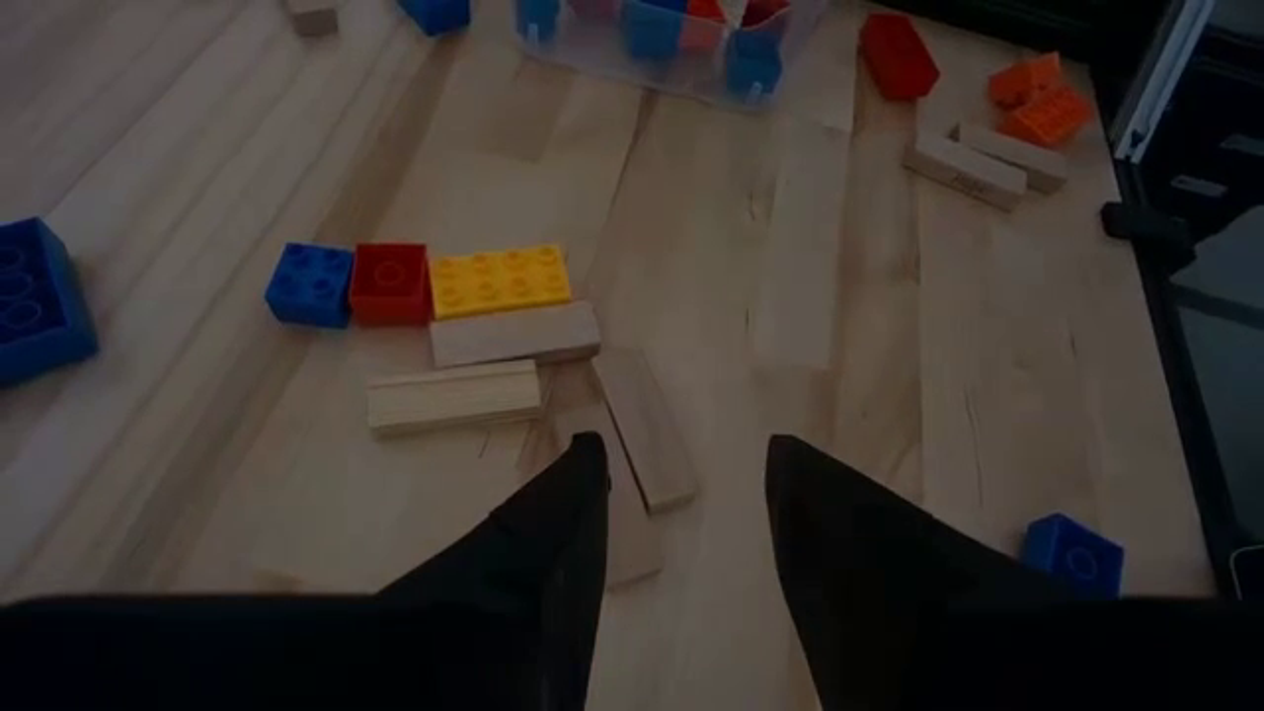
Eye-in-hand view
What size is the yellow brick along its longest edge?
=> 6.3 centimeters
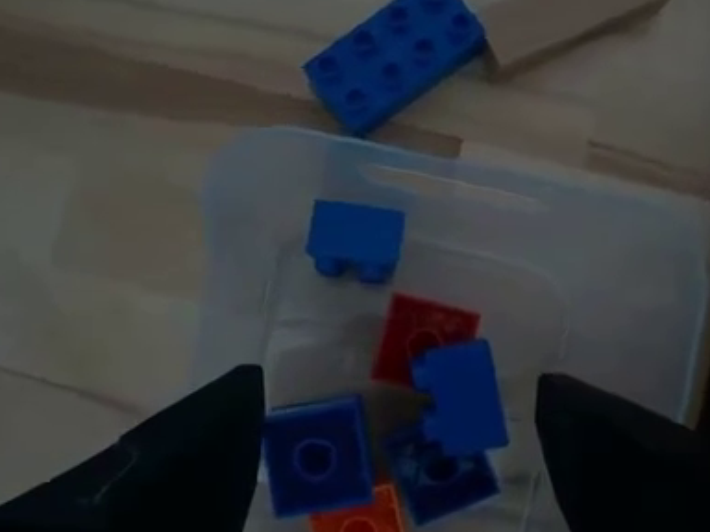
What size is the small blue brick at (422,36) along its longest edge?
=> 6.4 centimeters
